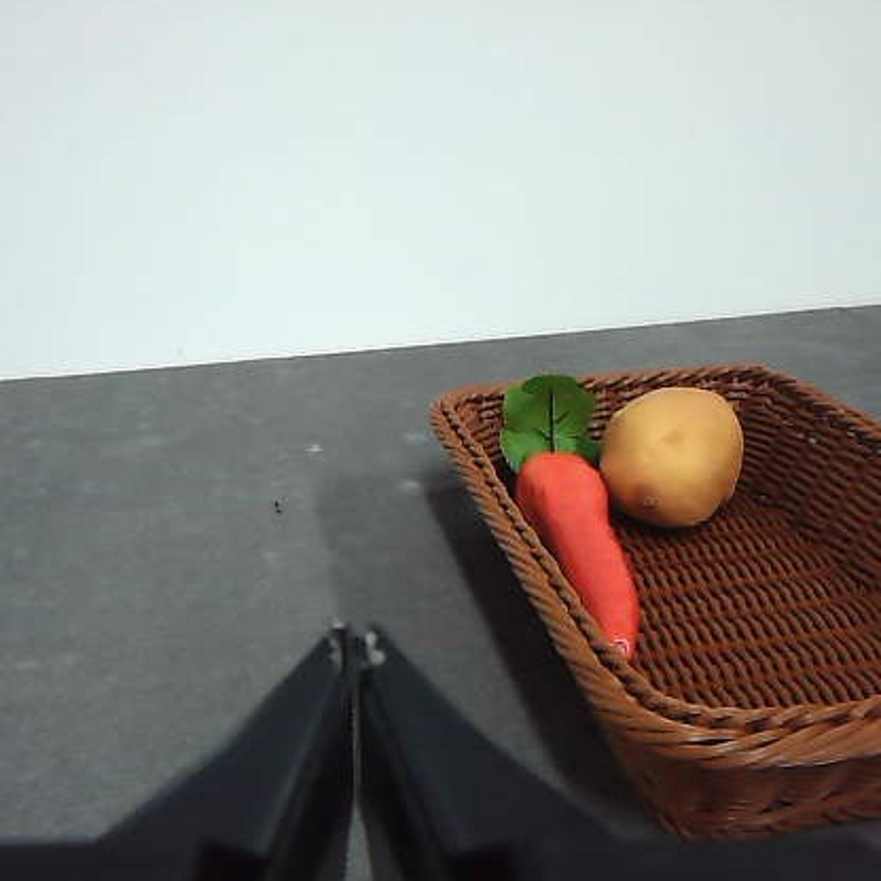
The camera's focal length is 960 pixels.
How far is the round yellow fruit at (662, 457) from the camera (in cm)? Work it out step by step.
True size: about 6.3 cm
Edges: (602, 457), (742, 457)
Size in the image = 742 - 602 = 140 px
Depth = focal length * true size / size in the image = 960 * 6.3 / 140 = 43.2 cm
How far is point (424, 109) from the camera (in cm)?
73.1
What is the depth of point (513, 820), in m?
0.081
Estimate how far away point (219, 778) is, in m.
0.089
